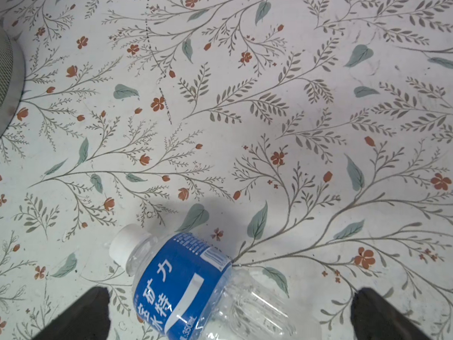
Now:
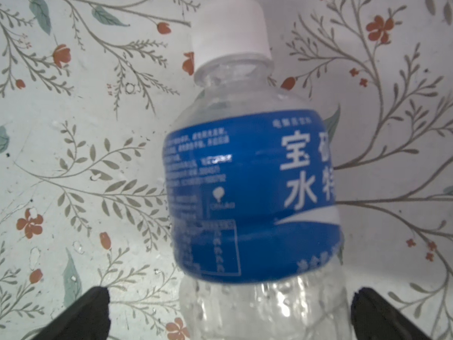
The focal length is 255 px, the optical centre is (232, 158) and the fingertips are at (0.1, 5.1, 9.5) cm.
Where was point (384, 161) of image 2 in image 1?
[297, 227]
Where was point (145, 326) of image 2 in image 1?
out of view
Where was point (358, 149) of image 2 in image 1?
[281, 223]
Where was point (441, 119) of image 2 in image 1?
[321, 197]
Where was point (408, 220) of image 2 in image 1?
[319, 259]
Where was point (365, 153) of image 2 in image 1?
[285, 225]
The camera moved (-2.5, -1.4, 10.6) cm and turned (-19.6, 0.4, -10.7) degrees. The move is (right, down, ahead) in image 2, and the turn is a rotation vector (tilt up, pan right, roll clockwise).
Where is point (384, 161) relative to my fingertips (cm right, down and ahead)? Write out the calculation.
In image 1: (297, 227)
Lens distortion: small
With the camera's turn undone = (297, 227) rotated by (19.6, -0.4, 10.7) degrees = (287, 149)
Shift in x = 287 - 384 = -97 px
Pixels from centre = 287 - 232 = 55 px
Depth = (focal length * move right - pixels from centre * move ahead) / shift = (255 * (-2.5) - 55 * 10.6) / (-97) = (-637.5 - 583) / (-97) = -1220.5 / (-97) = 12.6 cm
Right of the camera = (x - centre x) * depth / focal length = (384 - 232) * 12.6 / 255 = 7.5 cm
Down from the camera = (y - centre y) * depth / focal length = (161 - 158) * 12.6 / 255 = 0.1 cm
Offset = (right, down, depth) - fingertips = (7.5, 0.1, 12.6) - (0.1, 5.1, 9.5) = (7.4, -5.0, 3.1) cm
Between the fingers? no
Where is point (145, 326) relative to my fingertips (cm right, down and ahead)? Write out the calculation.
In image 1: out of view, so can't triangulate
Estimated depth ~ 14.6 cm
Right of the camera ~ -5.0 cm
Down from the camera ~ 8.9 cm
Offset = (right, down, depth) - fingertips = (-5.0, 8.9, 14.6) - (0.1, 5.1, 9.5) = (-5.1, 3.8, 5.1) cm
Between the fingers? no
